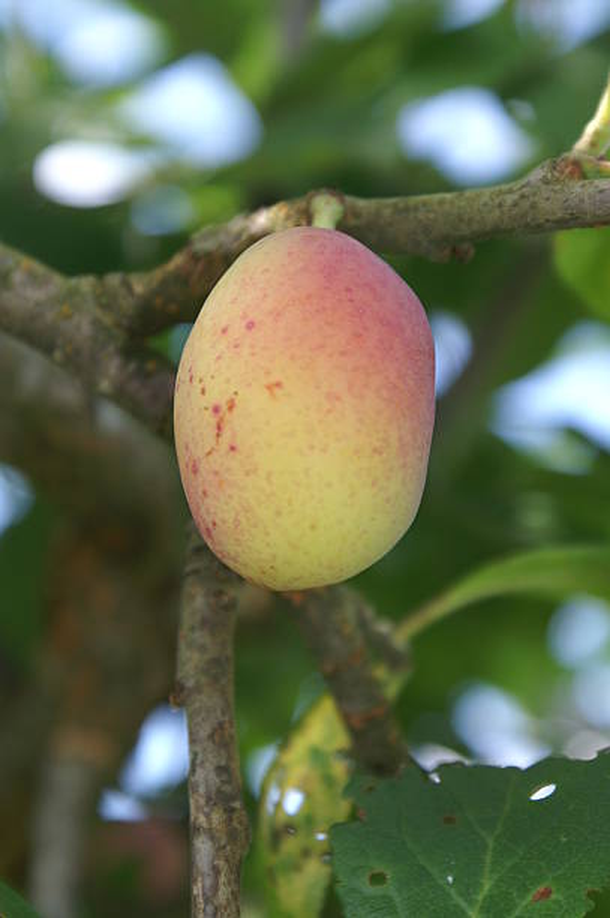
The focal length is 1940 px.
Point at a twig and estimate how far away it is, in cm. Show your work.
Pixel: (351, 677)
Endpoints: (316, 590), (390, 773)
Apparent size = √((390 − 316)² + (773 − 590)²) = 197 px
Actual size ≈ 3.0 cm
Distance from the camera = focal length × actual size ÷ apparent size = 1940 × 3.0 ÷ 197 = 29.5 cm
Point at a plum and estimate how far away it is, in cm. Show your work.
Pixel: (306, 410)
Endpoints: (291, 590), (321, 230)
Apparent size = √((321 − 291)² + (590 − 230)²) = 361 px
Actual size ≈ 4.6 cm
Distance from the camera = focal length × actual size ÷ apparent size = 1940 × 4.6 ÷ 361 = 24.7 cm
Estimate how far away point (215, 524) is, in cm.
24.9
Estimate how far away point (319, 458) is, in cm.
24.1
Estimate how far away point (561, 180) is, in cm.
24.3
